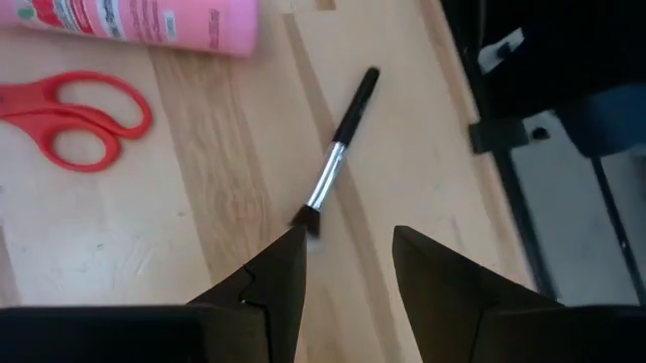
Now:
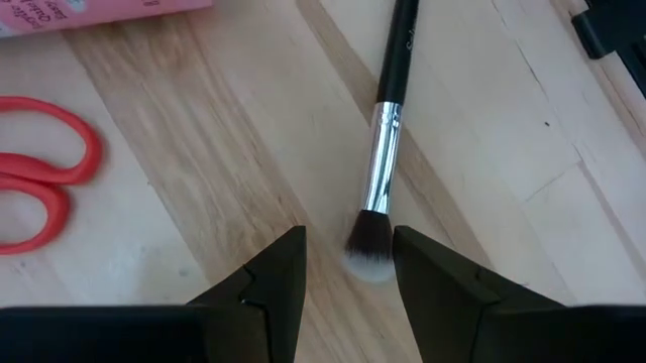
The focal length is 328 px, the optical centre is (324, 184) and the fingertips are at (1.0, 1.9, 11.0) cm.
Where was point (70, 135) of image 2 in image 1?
[134, 108]
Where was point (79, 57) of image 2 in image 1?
[153, 64]
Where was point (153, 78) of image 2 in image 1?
[196, 88]
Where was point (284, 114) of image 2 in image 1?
[272, 132]
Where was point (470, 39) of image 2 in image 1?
[402, 120]
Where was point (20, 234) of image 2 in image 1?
[83, 159]
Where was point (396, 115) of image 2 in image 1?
[342, 152]
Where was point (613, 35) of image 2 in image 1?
[491, 142]
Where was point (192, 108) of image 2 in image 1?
[214, 113]
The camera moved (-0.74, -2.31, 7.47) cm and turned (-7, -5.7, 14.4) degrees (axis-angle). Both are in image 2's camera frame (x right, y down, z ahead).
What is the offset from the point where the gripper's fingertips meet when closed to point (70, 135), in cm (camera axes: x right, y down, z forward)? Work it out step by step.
In image 1: (134, 108)
Lens distortion: small
Without the rotation = (134, 108) rotated by (7, 5.7, -14.4) degrees = (154, 115)
Parallax in x = 154 - 70 = 84 px
Pixels from centre = 154 - 324 = -170 px
Depth = (focal length × move right - pixels from centre × move ahead) / parallax = (328 × (-0.74) - (-170) × 7.47) / 84 = (-242.72 - (-1269.9)) / 84 = 1027.18 / 84 = 12.2 cm
Right of the camera ≈ -9.6 cm
Down from the camera ≈ -1.9 cm
Offset = (right, down, depth) - fingertips = (-9.6, -1.9, 12.2) - (1.0, 1.9, 11.0) = (-10.6, -3.8, 1.2) cm
Would closing now pinch that exact spot? no
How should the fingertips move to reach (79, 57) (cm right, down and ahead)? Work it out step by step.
In image 1: (153, 64)
Lens distortion: small
Without the rotation = (153, 64) rotated by (7, 5.7, -14.4) degrees = (157, 67)
Parallax in x = 157 - 79 = 78 px
Pixels from centre = 157 - 324 = -167 px
Depth = (focal length × move right - pixels from centre × move ahead) / parallax = (328 × (-0.74) - (-167) × 7.47) / 78 = (-242.72 - (-1247.49)) / 78 = 1004.77 / 78 = 12.9 cm
Right of the camera ≈ -9.8 cm
Down from the camera ≈ -5.1 cm
Offset = (right, down, depth) - fingertips = (-9.8, -5.1, 12.9) - (1.0, 1.9, 11.0) = (-10.8, -7.0, 1.9) cm
Would closing now pinch that exact spot? no
